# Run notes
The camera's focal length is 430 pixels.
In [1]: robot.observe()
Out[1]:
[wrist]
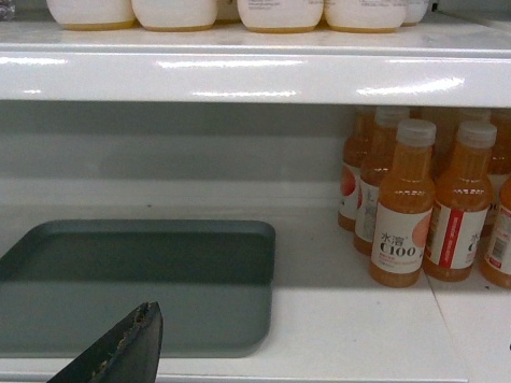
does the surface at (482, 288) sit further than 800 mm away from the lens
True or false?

False

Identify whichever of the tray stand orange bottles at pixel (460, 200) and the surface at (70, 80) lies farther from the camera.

tray stand orange bottles at pixel (460, 200)

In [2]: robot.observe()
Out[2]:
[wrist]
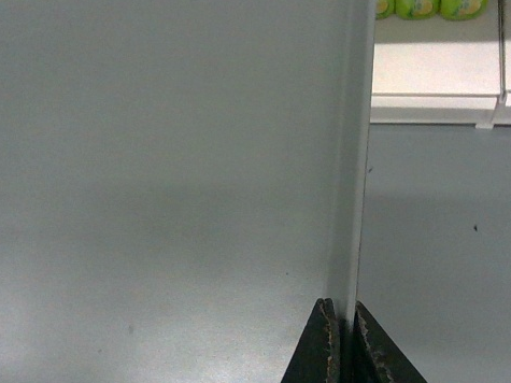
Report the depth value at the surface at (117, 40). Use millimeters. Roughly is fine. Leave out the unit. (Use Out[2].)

149

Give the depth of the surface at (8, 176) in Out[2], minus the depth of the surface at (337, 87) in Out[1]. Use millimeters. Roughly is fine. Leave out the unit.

-110

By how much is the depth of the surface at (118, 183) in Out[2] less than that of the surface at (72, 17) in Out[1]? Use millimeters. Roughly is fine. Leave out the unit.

206

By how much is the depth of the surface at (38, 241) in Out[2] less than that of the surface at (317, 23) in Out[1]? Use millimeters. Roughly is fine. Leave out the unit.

185

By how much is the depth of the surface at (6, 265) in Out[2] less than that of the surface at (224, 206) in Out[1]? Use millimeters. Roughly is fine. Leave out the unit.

551

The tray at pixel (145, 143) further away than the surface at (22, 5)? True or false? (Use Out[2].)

False

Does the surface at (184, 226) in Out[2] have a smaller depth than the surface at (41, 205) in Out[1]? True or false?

True

